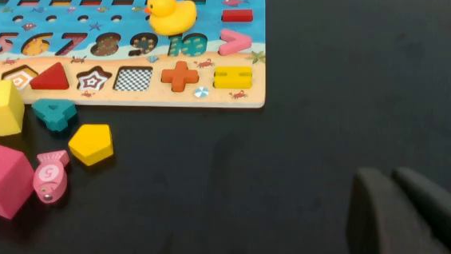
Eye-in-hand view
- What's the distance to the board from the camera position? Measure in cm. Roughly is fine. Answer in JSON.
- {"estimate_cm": 39}
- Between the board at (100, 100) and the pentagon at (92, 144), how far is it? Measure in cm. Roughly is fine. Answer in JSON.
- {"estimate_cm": 6}
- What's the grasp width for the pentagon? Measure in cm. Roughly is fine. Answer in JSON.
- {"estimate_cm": 3}
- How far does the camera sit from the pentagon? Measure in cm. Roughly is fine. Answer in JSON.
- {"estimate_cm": 35}
